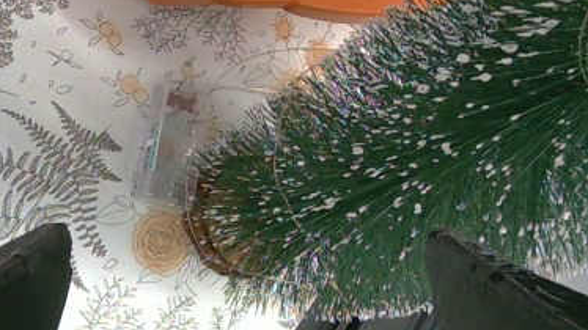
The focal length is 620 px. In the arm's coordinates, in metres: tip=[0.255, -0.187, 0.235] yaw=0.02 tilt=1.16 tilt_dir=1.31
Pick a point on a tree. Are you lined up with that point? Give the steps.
Tree: pixel (549, 107)
Spot straight below the gripper: (31, 267)
Error right in the image ≈ 0.061 m
Error up in the image ≈ 0.033 m
Image right, in the arm's axes = (cos(yaw), sin(yaw)) = (cos(0.02), sin(0.02)) = (1.000, 0.020)
Image up, in the arm's axes = (-sin(yaw), cos(yaw)) = (-0.020, 1.000)
Move = error right * image right + error up * image up = 0.061 * (1.000, 0.020) + 0.033 * (-0.020, 1.000) = (0.060, 0.034) m
Goal = tip + move = (0.255, -0.187) + (0.060, 0.034) = (0.315, -0.153) m
Distance to move = sqrt(0.060^2 + 0.034^2) = 0.069 m
Lined up (within 0.02 m)? 0.069 >= 0.02, so no
